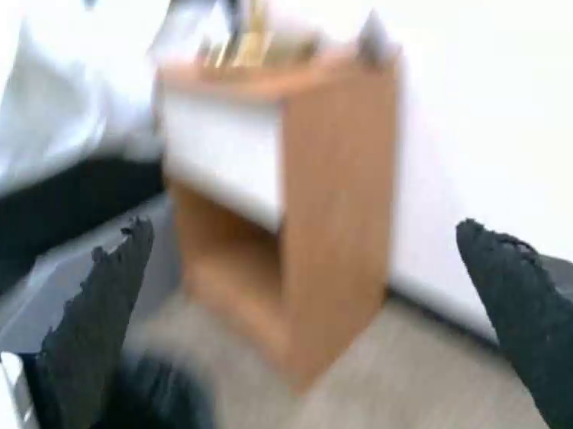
What's the depth of pixel (523, 50) in this frame, in centimetres?
60.7 cm
ok so pixel (168, 200) and pixel (88, 57), which one is further away from the camera in this shot
pixel (168, 200)
What's the distance to pixel (570, 196) from the camera position, in centimetres?
60.6 cm
How far back from pixel (526, 315) is pixel (348, 216) along the optical axis, in centimetres?
59.3 cm
What is the distance between the camera and pixel (102, 86), in centimetres?
72.1 cm
Q: distance between pixel (102, 86) and pixel (348, 216), in centimetres?
51.3 cm
Give me the direct distance from pixel (570, 196) to pixel (168, 200). Give it in centimetres.
78.7 cm
